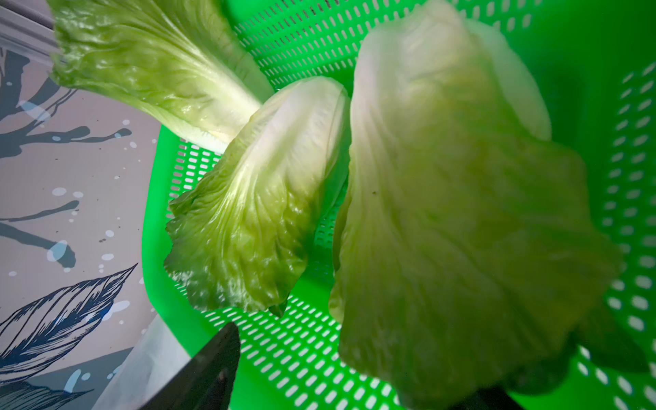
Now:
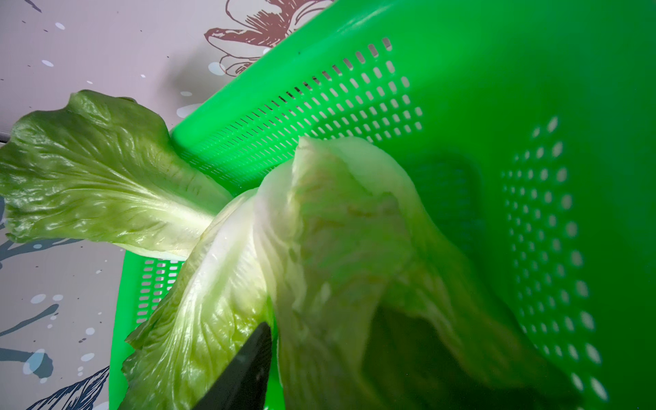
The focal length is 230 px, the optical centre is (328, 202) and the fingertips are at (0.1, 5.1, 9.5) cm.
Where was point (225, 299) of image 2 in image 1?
[279, 176]
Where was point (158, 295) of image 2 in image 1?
[189, 182]
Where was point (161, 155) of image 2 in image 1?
[214, 18]
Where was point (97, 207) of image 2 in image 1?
[147, 56]
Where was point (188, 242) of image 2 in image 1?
[231, 127]
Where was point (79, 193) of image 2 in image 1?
[130, 34]
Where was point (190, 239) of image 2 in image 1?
[233, 124]
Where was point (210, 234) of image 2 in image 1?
[264, 114]
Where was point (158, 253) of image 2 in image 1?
[197, 135]
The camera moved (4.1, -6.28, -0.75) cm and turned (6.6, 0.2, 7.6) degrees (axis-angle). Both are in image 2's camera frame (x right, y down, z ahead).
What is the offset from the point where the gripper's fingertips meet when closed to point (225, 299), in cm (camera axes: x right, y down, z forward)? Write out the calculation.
Match in image 1: (279, 176)
Lens distortion: small, but non-square pixels can throw off triangulation
Depth by eye ≈ 16.4 cm
Right of the camera ≈ -7.4 cm
Down from the camera ≈ 6.4 cm
From the fingertips = (right, down, depth) - fingertips = (-7.4, 6.4, 16.4) - (0.1, 5.1, 9.5) = (-7.5, 1.3, 6.9) cm
Between the fingers? no
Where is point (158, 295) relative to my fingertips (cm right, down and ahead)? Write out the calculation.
Match in image 1: (189, 182)
Lens distortion: small, but non-square pixels can throw off triangulation
Depth by eye ≈ 26.6 cm
Right of the camera ≈ -19.8 cm
Down from the camera ≈ 10.0 cm
From the fingertips = (right, down, depth) - fingertips = (-19.8, 10.0, 26.6) - (0.1, 5.1, 9.5) = (-19.9, 4.9, 17.1) cm
Between the fingers? no
